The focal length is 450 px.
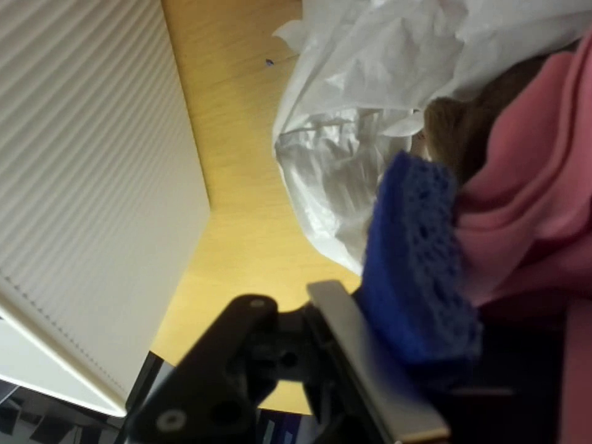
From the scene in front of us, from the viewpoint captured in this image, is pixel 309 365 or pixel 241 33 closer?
pixel 309 365

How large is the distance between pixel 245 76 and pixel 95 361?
16.9 cm

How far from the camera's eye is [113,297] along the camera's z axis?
0.23m

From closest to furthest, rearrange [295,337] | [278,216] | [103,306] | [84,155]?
1. [295,337]
2. [84,155]
3. [103,306]
4. [278,216]

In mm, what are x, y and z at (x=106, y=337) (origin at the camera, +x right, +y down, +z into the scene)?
(-96, 58, 232)

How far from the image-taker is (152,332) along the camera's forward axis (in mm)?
285

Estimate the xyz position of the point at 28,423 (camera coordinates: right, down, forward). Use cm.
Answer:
(-270.2, 204.0, 464.5)

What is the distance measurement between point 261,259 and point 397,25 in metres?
0.27

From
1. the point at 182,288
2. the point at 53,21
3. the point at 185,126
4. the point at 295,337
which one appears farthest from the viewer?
the point at 182,288

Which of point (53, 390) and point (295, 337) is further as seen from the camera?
point (53, 390)

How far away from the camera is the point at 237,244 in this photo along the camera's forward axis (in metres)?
0.41

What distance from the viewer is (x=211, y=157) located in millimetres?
318

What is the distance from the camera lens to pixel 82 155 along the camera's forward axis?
186 mm

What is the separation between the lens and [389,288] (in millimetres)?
100

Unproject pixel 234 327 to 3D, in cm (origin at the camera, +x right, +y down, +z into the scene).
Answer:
(-1.5, 2.6, 11.2)

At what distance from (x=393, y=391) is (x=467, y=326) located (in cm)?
2.2

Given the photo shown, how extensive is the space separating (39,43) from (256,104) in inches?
5.23

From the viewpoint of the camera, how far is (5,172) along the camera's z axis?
149 millimetres

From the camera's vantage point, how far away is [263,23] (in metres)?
0.23

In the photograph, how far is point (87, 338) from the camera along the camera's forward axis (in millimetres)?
215

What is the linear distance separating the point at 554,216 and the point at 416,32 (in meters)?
0.10

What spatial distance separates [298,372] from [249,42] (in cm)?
17.9

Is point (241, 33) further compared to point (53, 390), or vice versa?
point (53, 390)
